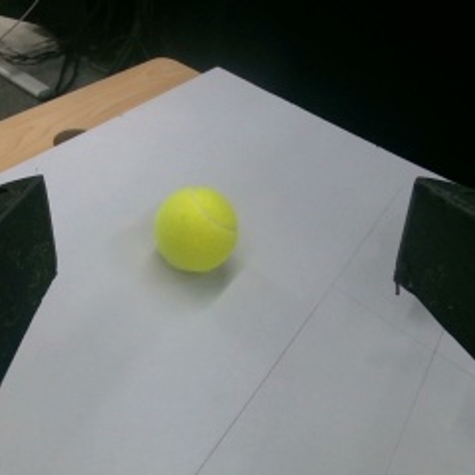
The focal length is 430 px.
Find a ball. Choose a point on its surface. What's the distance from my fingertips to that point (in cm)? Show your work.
Where the fingertips would meet: at (218, 218), depth ≈ 10.8 cm
Ball: at (196, 232), depth ≈ 31.3 cm
Ahead = object depth - fingertip depth = 31.3 - 10.8 = 20.5 cm
Right of the fingertips ≈ -0.7 cm
Down from the fingertips ≈ 0.1 cm
Straight-line distance = √(ahead² + right² + down²) = √(20.5² + (-0.7)² + 0.1²) = 20.5 cm
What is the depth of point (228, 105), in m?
0.555
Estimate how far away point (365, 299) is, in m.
0.363
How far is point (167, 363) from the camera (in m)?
0.296
